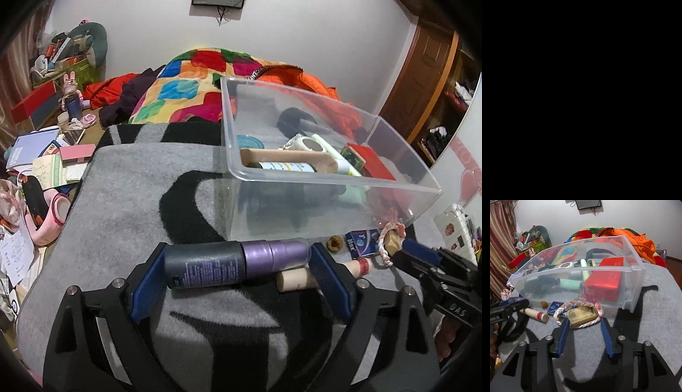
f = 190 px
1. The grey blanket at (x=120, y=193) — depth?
13.7 centimeters
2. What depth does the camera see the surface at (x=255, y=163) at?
13.5 centimeters
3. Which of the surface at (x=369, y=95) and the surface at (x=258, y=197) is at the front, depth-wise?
the surface at (x=258, y=197)
